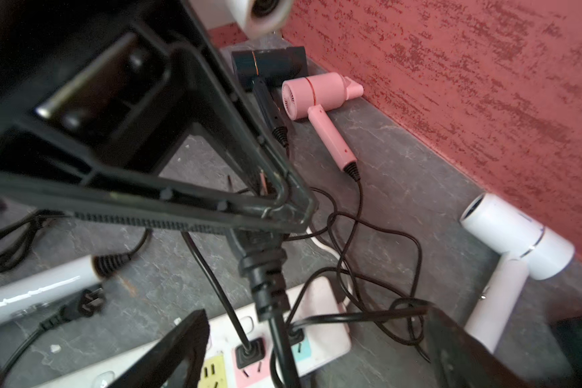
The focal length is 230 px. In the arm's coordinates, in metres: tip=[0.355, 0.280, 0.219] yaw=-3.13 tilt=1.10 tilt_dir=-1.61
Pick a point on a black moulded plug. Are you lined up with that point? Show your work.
Black moulded plug: pixel (264, 278)
Where the gripper would land if lowered vertically: (302, 353)
Error right in the image ~ -0.022 m
Error up in the image ~ 0.008 m
Image right, in the arm's axes = (cos(yaw), sin(yaw)) = (cos(-3.13), sin(-3.13)) = (-1.000, -0.012)
Image up, in the arm's axes = (-sin(yaw), cos(yaw)) = (0.012, -1.000)
Move = error right * image right + error up * image up = -0.022 * (-1.000, -0.012) + 0.008 * (0.012, -1.000) = (0.022, -0.008) m
Goal = tip + move = (0.355, 0.280) + (0.022, -0.008) = (0.377, 0.272) m
Length of the move = sqrt(0.022**2 + (-0.008)**2) = 0.023 m
Lined up (within 0.02 m)? 0.023 >= 0.02, so no
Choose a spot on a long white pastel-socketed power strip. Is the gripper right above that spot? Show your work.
Long white pastel-socketed power strip: pixel (328, 342)
Where the gripper would land if lowered vertically: (302, 353)
Error right in the image ~ 0.028 m
Error up in the image ~ 0.010 m
Image right, in the arm's axes = (cos(yaw), sin(yaw)) = (cos(-3.13), sin(-3.13)) = (-1.000, -0.012)
Image up, in the arm's axes = (-sin(yaw), cos(yaw)) = (0.012, -1.000)
Move = error right * image right + error up * image up = 0.028 * (-1.000, -0.012) + 0.010 * (0.012, -1.000) = (-0.028, -0.010) m
Goal = tip + move = (0.355, 0.280) + (-0.028, -0.010) = (0.327, 0.270) m
Length of the move = sqrt((-0.028)**2 + (-0.010)**2) = 0.030 m
Lined up (within 0.02 m)? 0.030 >= 0.02, so no
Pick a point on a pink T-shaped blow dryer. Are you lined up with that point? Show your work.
Pink T-shaped blow dryer: pixel (319, 91)
Where the gripper would land if lowered vertically: (302, 353)
Error right in the image ~ 0.012 m
Error up in the image ~ 0.380 m
Image right, in the arm's axes = (cos(yaw), sin(yaw)) = (cos(-3.13), sin(-3.13)) = (-1.000, -0.012)
Image up, in the arm's axes = (-sin(yaw), cos(yaw)) = (0.012, -1.000)
Move = error right * image right + error up * image up = 0.012 * (-1.000, -0.012) + 0.380 * (0.012, -1.000) = (-0.007, -0.380) m
Goal = tip + move = (0.355, 0.280) + (-0.007, -0.380) = (0.348, -0.100) m
Length of the move = sqrt((-0.007)**2 + (-0.380)**2) = 0.380 m
Lined up (within 0.02 m)? 0.380 >= 0.02, so no
